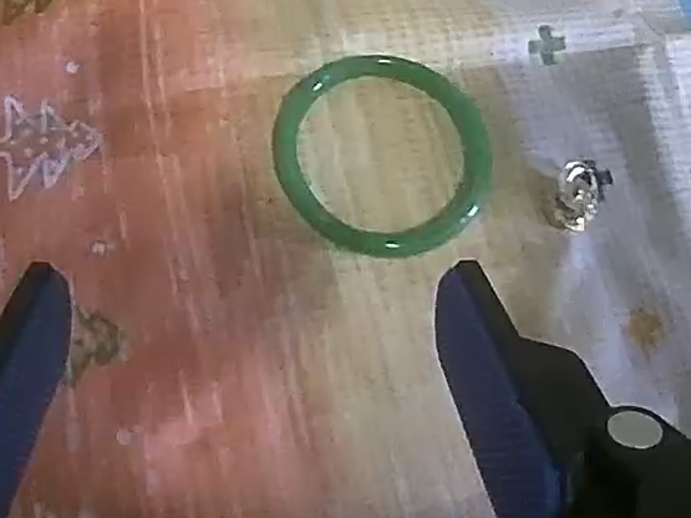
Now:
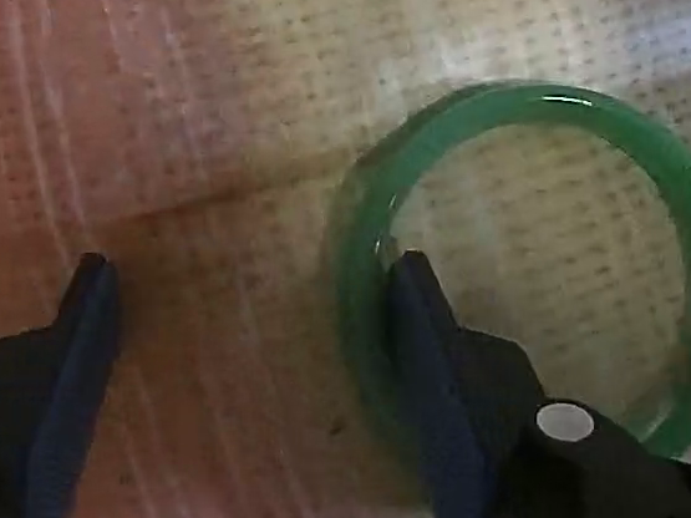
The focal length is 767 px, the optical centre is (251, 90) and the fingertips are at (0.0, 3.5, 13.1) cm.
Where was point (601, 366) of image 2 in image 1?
[409, 197]
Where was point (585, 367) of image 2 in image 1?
[401, 196]
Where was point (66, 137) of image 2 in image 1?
[159, 51]
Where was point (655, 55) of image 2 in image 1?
[461, 54]
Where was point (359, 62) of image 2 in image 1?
[301, 36]
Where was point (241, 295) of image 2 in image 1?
[232, 130]
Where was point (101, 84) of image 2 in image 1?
[179, 29]
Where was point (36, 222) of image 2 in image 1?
[138, 90]
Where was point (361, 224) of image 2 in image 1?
[294, 107]
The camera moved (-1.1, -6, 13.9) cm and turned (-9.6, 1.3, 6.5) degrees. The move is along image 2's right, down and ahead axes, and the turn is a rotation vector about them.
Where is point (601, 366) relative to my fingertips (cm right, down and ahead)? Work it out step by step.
Match in image 1: (409, 197)
Lens distortion: too large to triangulate
Depth by eye: about 11.3 cm
Right of the camera: about 5.9 cm
Down from the camera: about 4.6 cm
Offset = (right, down, depth) - fingertips = (5.9, 4.6, 11.3) - (0.0, 3.5, 13.1) = (5.9, 1.1, -1.8) cm
Would closing now pinch that exact spot? no
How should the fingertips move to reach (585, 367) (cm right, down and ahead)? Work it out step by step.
Match in image 1: (401, 196)
Lens distortion: too large to triangulate
Depth by eye: about 11.3 cm
Right of the camera: about 5.6 cm
Down from the camera: about 4.6 cm
Offset = (right, down, depth) - fingertips = (5.6, 4.6, 11.3) - (0.0, 3.5, 13.1) = (5.6, 1.1, -1.8) cm
Would closing now pinch that exact spot? no
